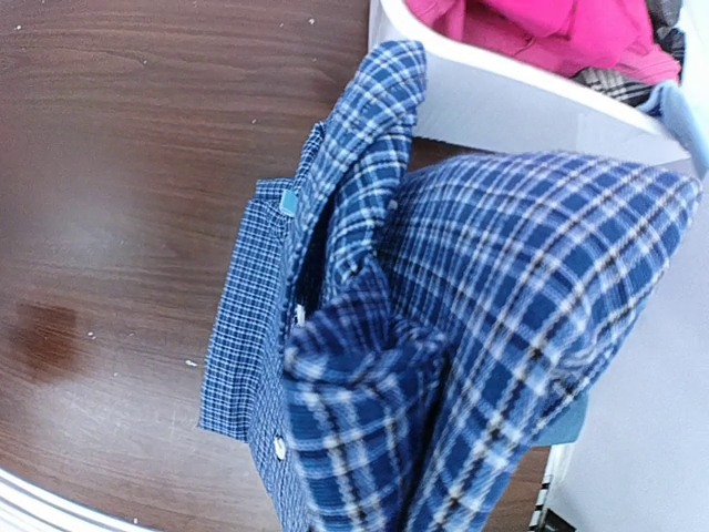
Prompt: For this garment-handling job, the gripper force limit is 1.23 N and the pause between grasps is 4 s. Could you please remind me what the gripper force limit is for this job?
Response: The gripper force limit is 1.23 N.

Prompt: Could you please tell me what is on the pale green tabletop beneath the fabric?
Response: The surface is actually dark brown wood grain, and blue checked fabric is on and above it.

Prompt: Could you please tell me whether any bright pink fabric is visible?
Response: Yes, it is.

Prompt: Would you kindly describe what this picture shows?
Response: Blue and white checked fabric, including a buttoned garment, is bunched up over a dark wooden surface, beside a white container holding pink and checked cloth.

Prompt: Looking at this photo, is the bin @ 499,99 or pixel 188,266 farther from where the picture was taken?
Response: pixel 188,266

